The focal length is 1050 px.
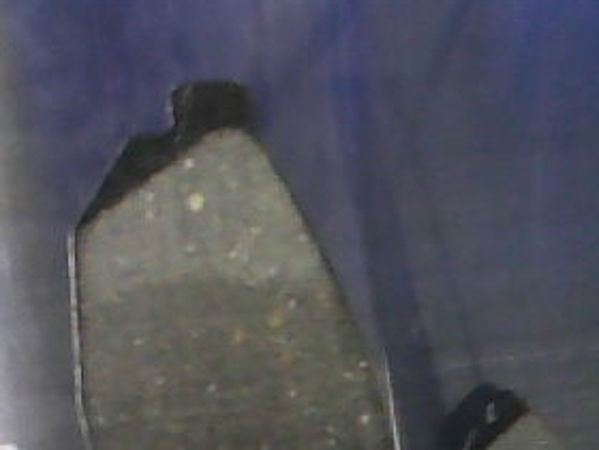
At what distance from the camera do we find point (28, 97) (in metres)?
0.318

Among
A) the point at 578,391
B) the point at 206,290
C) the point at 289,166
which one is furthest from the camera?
the point at 289,166

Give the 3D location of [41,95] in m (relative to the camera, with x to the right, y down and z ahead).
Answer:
(-0.078, -0.039, 0.318)

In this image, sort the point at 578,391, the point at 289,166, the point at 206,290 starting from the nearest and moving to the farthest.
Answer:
the point at 206,290, the point at 578,391, the point at 289,166

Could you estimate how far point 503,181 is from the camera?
0.315m

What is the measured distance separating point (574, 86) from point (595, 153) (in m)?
0.024

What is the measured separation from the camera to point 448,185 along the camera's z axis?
31.3cm

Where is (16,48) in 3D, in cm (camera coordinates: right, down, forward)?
(-8.7, -5.4, 32.6)

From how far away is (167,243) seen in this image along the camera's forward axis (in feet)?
0.384

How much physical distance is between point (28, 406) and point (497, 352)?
127 mm

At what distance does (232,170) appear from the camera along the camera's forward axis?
0.391 ft

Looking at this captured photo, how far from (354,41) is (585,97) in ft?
0.240

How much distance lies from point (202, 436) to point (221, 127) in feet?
0.115

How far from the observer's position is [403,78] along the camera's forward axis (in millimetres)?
330

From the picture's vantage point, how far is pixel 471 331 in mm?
292

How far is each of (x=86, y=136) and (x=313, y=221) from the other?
2.85 inches

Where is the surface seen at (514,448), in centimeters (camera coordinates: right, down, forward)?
(5.5, 5.8, 27.1)

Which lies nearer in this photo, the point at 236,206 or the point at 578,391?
the point at 236,206

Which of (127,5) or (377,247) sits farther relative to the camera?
(127,5)

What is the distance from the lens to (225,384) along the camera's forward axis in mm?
115

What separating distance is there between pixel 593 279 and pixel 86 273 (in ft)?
0.702

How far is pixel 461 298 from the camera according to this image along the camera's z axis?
0.971ft

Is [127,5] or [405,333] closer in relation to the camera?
[405,333]
